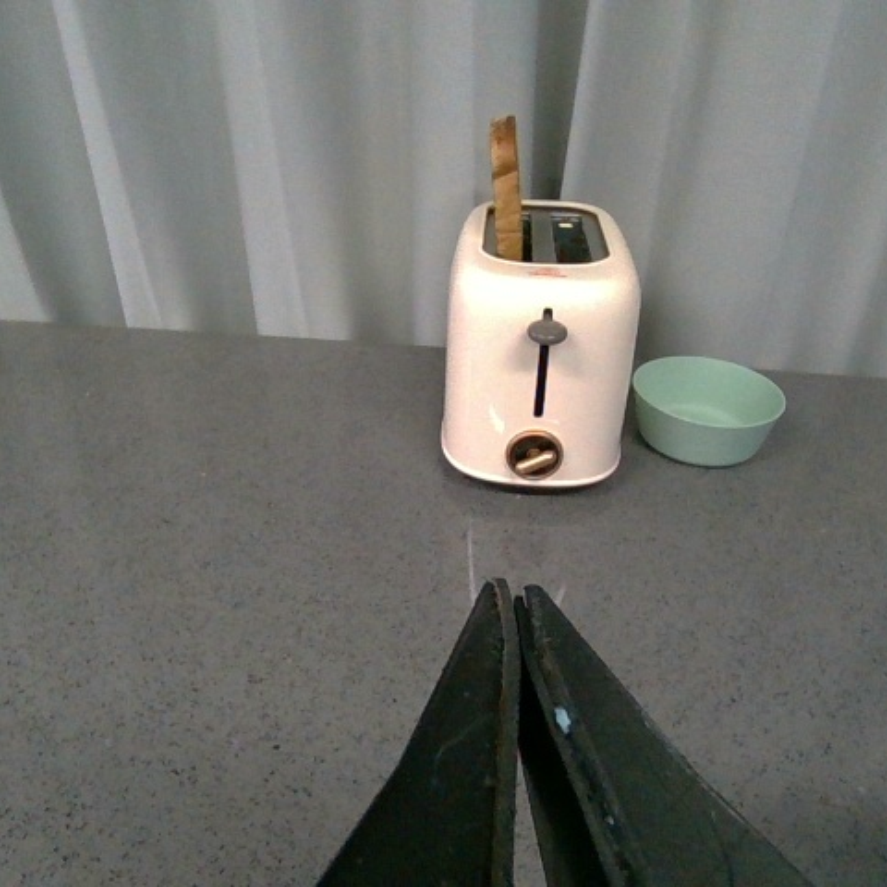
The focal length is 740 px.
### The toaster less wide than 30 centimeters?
yes

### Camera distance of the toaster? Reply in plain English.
Looks like 44.6 centimeters.

